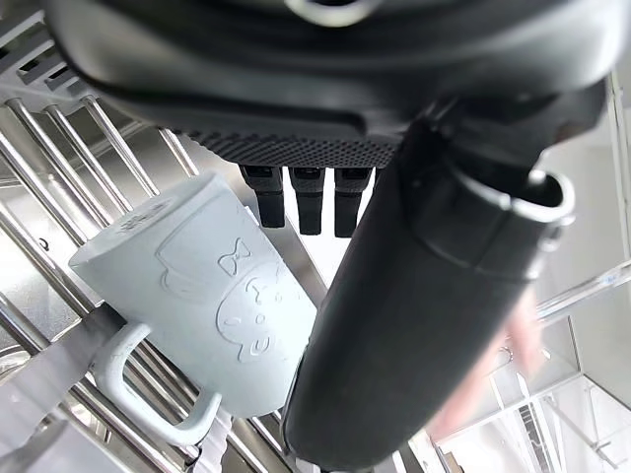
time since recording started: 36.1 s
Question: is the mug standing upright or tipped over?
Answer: tipped over

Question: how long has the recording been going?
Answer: it's been going for 36.1 seconds.

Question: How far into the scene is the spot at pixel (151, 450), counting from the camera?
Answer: around 14.9 cm

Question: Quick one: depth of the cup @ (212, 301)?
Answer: around 13.4 cm

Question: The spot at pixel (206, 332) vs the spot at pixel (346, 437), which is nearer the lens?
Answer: the spot at pixel (346, 437)

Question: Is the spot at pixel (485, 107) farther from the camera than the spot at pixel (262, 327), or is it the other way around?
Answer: the spot at pixel (262, 327)

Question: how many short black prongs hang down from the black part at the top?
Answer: three prongs

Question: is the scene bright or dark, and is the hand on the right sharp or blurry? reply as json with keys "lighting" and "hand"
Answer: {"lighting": "bright", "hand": "blurry"}

